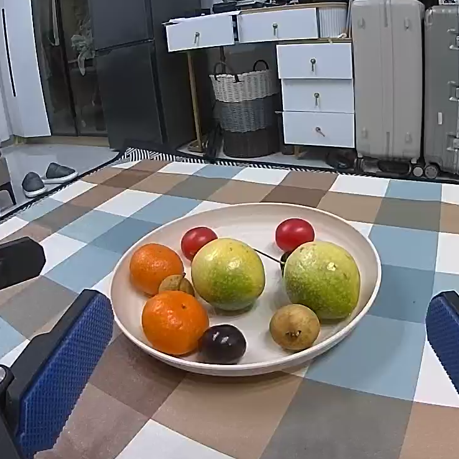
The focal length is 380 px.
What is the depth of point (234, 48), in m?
2.23
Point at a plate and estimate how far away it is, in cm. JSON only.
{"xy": [250, 223], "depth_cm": 35.7}
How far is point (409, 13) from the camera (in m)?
1.34
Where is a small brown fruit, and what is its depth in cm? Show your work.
Pixel: (295, 327)
Endpoints: (277, 344), (311, 310)
Size in the image = sqrt((311 - 277)^2 + (344 - 310)^2) = 48 px
Actual size ≈ 2.8 cm
Depth = focal length * actual size / size in the image = 380 * 2.8 / 48 = 22.2 cm
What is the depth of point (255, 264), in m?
0.25
